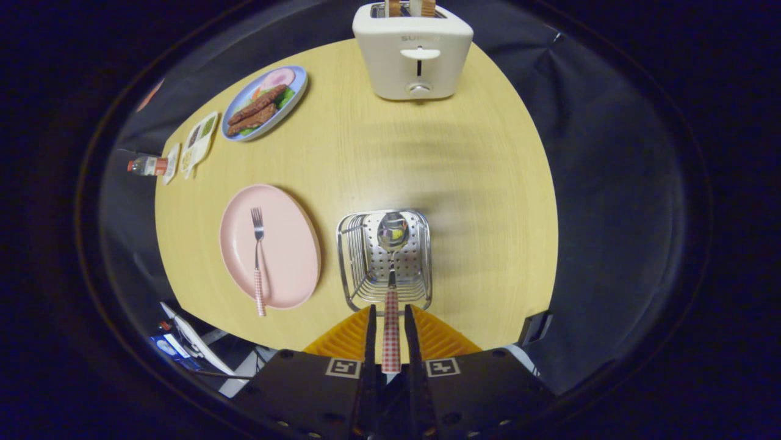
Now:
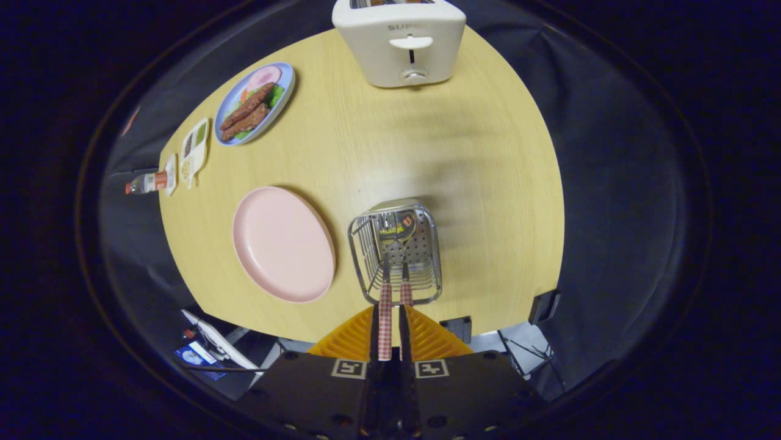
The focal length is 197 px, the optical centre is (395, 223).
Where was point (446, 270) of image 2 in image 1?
[436, 285]
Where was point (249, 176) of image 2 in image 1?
[247, 173]
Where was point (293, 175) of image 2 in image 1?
[290, 177]
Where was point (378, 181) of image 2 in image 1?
[373, 191]
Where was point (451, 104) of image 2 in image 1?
[452, 121]
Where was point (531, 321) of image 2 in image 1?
[521, 342]
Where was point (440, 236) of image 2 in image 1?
[433, 251]
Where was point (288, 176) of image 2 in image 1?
[285, 177]
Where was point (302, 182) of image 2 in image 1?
[297, 185]
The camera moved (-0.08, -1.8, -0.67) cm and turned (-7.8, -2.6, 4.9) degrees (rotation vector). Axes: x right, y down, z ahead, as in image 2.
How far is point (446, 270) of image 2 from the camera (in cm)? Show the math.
In image 1: (436, 285)
Lens distortion: too large to triangulate
Estimated depth ≈ 27.6 cm
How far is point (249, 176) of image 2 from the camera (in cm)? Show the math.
In image 1: (247, 173)
Lens distortion: too large to triangulate
Estimated depth ≈ 26.7 cm
